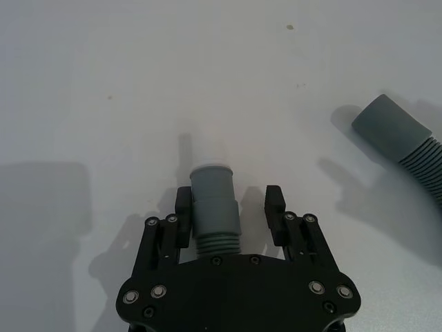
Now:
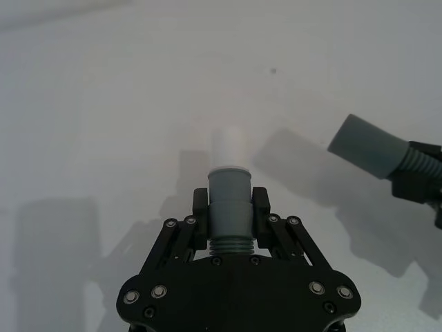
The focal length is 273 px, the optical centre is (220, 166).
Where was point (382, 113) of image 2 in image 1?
[413, 86]
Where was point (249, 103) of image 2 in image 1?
[270, 65]
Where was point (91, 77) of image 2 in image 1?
[88, 23]
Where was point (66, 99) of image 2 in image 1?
[58, 47]
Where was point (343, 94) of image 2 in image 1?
[372, 62]
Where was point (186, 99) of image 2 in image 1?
[198, 56]
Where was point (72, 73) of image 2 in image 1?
[65, 17]
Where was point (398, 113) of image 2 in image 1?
[430, 87]
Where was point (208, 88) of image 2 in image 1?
[224, 45]
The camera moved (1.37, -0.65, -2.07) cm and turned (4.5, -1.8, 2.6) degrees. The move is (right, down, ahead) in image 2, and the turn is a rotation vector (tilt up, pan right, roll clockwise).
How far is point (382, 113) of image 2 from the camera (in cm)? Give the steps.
Same point in image 1: (413, 86)
Lens distortion: small
Corrected for the turn = (413, 86) rotated by (-4.5, 1.8, -2.6) degrees = (418, 98)
Parallax in x = 418 - 382 = 36 px
Pixels from centre = 418 - 220 = 198 px
Depth = (focal length * move right - pixels from centre * move ahead) / parallax = (273 * 1.37 - 198 * (-2.07)) / 36 = (374.01 - (-409.86)) / 36 = 783.87 / 36 = 21.8 cm
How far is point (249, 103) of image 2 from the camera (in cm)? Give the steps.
Same point in image 1: (270, 65)
Lens distortion: small
Corrected for the turn = (270, 65) rotated by (-4.5, 1.8, -2.6) degrees = (273, 86)
Parallax in x = 273 - 249 = 24 px
Pixels from centre = 273 - 220 = 53 px
Depth = (focal length * move right - pixels from centre * move ahead) / parallax = (273 * 1.37 - 53 * (-2.07)) / 24 = (374.01 - (-109.71)) / 24 = 483.72 / 24 = 20.2 cm
